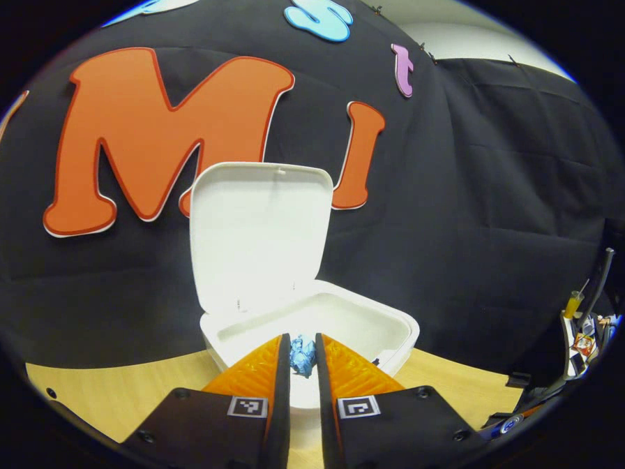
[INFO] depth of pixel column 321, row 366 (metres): 0.095
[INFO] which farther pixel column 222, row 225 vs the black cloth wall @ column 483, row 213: black cloth wall @ column 483, row 213
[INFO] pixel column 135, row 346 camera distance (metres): 0.259
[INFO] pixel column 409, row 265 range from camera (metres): 0.734
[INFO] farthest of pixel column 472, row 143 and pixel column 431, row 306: pixel column 431, row 306
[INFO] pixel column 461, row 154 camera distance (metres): 0.720
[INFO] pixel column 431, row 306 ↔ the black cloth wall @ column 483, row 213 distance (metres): 0.490
